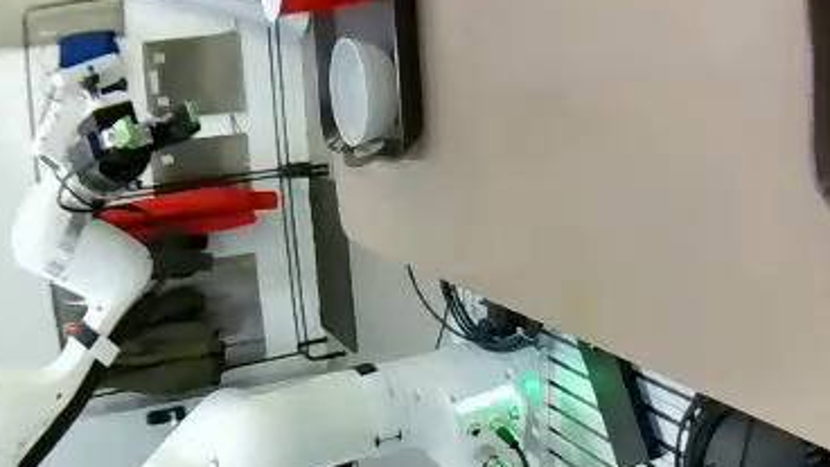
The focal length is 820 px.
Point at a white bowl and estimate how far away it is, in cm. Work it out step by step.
Position in the image: (359, 73)
Edges: (363, 43), (363, 143)
Apparent span = 143 - 43 = 100 px
Actual span ~ 10.4 cm
Distance from the camera = focal length * actual span / apparent span = 820 * 10.4 / 100 = 85.3 cm
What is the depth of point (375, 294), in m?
3.299
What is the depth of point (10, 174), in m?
2.968
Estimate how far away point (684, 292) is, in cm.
48.5
